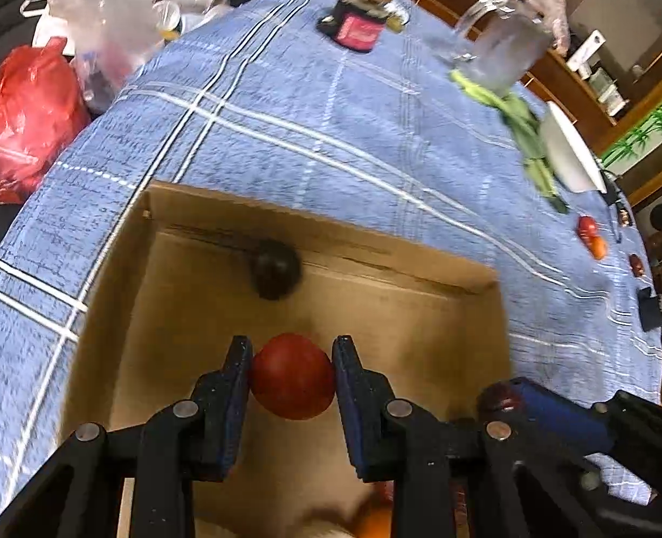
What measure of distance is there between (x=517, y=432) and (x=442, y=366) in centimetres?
12.4

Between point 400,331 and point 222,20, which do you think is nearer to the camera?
point 400,331

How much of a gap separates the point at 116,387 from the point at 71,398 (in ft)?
0.116

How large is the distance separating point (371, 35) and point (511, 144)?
8.21 inches

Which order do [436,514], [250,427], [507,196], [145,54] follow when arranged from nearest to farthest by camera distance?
[436,514] < [250,427] < [507,196] < [145,54]

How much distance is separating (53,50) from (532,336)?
2.345 feet

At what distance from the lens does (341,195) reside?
208 mm

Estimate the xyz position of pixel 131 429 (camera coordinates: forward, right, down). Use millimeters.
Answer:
(67, -50, 42)

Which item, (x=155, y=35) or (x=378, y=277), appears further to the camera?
(x=155, y=35)

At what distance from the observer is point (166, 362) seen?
131 mm

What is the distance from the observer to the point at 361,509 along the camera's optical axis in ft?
0.445

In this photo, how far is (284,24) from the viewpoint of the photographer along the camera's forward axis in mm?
261

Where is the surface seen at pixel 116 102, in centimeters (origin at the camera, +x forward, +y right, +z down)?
(16.6, -14.0, -11.2)

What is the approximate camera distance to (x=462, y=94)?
350 millimetres

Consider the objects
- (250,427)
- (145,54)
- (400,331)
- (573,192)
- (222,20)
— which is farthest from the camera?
(145,54)

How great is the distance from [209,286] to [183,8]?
0.795m

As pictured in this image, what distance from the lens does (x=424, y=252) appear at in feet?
0.557

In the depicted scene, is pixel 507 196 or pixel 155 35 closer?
pixel 507 196

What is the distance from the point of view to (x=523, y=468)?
0.057m

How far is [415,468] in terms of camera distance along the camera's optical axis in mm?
60

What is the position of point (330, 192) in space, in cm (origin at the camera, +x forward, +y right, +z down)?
(20.5, 0.0, -4.8)

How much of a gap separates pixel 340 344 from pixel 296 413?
29 millimetres

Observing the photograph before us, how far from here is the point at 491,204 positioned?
0.894 feet
